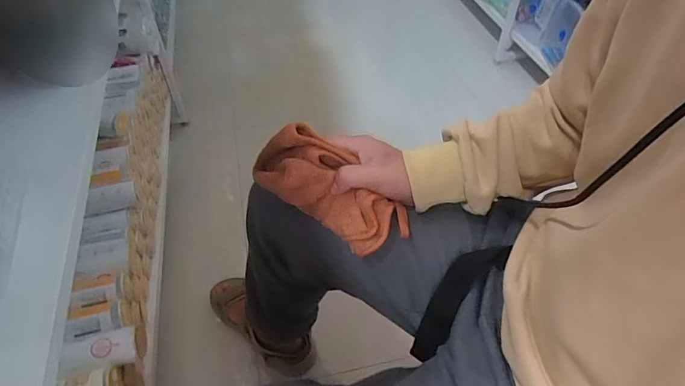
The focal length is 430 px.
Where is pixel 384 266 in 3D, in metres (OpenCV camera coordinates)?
(0.046, 0.081, 0.477)

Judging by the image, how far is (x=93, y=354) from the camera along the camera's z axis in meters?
0.568

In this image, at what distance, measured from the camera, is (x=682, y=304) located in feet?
0.705

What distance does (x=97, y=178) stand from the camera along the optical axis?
30.36 inches

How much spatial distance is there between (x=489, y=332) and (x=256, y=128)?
3.770 ft

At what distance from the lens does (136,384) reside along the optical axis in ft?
2.174

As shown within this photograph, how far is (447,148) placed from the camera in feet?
1.454

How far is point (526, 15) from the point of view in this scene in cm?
144.2

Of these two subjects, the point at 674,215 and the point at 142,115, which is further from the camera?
the point at 142,115

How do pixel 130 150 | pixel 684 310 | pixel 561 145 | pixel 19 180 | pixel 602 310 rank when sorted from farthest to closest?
pixel 130 150 > pixel 19 180 > pixel 561 145 > pixel 602 310 > pixel 684 310

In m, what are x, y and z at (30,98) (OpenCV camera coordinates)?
(-0.495, -0.151, 0.688)

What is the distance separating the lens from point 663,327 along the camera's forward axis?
223mm

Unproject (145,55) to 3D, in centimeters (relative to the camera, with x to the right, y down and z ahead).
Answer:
(-47.0, -32.8, 103.6)

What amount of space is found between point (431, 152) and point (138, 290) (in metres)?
0.581

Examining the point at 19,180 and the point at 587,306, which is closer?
the point at 587,306

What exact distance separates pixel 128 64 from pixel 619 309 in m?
1.097

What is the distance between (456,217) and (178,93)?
3.190 ft

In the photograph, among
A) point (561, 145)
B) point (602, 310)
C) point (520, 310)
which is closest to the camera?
point (602, 310)

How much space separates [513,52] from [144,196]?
1277mm

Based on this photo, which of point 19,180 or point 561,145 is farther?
point 19,180

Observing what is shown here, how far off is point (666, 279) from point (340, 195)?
0.275 meters

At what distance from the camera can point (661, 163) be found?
0.221 meters

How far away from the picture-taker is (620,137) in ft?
0.912
